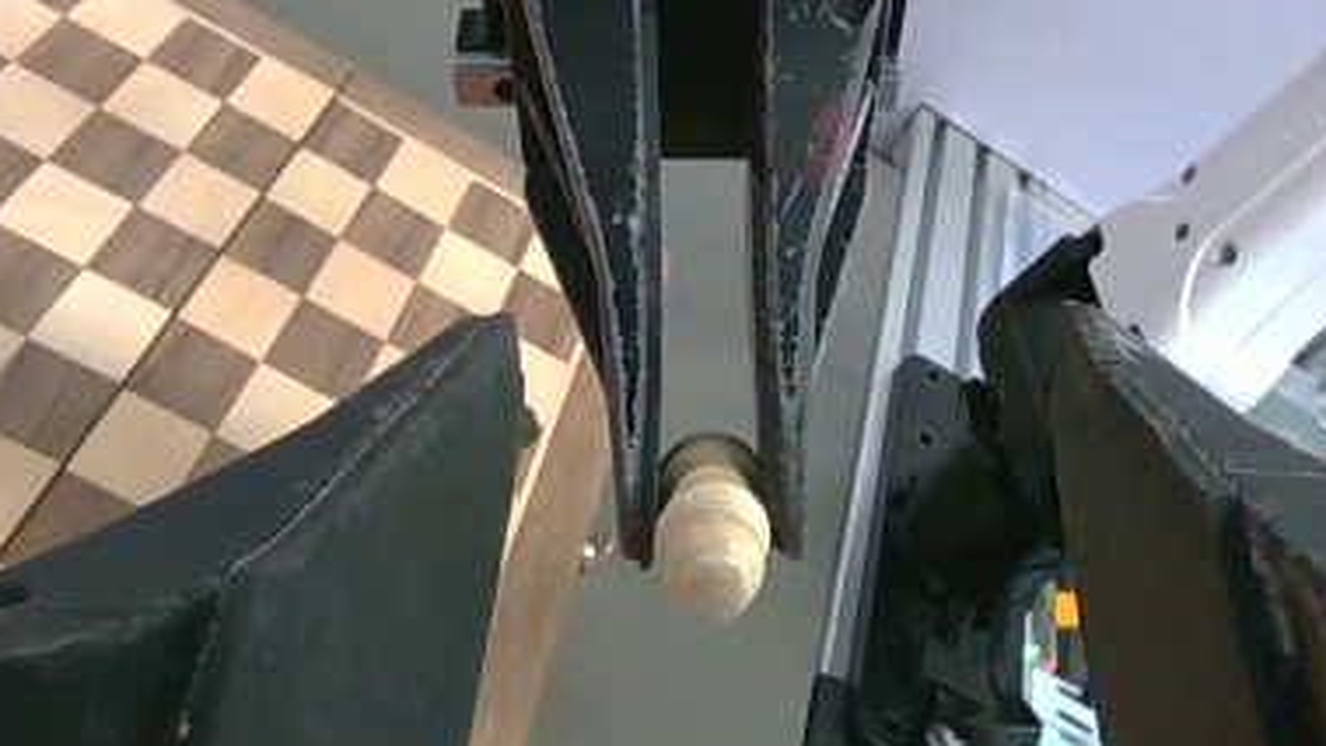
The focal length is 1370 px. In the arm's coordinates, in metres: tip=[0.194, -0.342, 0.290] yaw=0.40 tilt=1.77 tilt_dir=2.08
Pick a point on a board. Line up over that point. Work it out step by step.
Board: pixel (141, 229)
Going straight down, the gripper lands: below the picture
Error right in the picture ≈ -0.093 m
Error up in the picture ≈ 0.215 m
Picture right, in the arm's axes = (cos(yaw), sin(yaw)) = (cos(0.40), sin(0.40)) = (0.921, 0.389)
Picture up, in the arm's axes = (-sin(yaw), cos(yaw)) = (-0.389, 0.921)
Move = error right × picture right + error up × picture up = -0.093 × (0.921, 0.389) + 0.215 × (-0.389, 0.921) = (-0.169, 0.162) m
New position = tip + move = (0.194, -0.342) + (-0.169, 0.162) = (0.025, -0.180) m
Length of the move = √((-0.169)² + 0.162²) = 0.234 m
Lined up before moving (within 0.02 m)? 0.234 ≥ 0.02, so no
